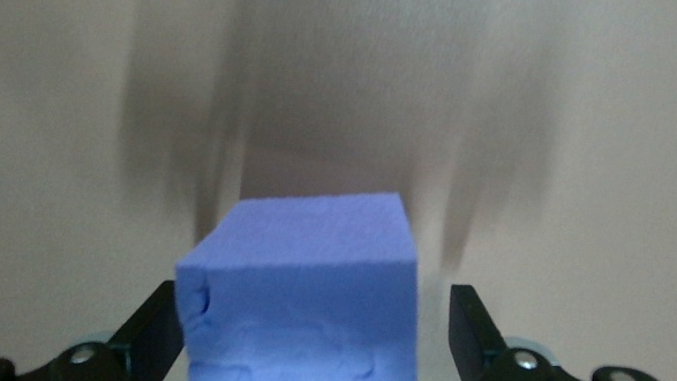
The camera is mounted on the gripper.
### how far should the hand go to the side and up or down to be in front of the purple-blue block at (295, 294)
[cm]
Left 0.2 cm, up 2.9 cm

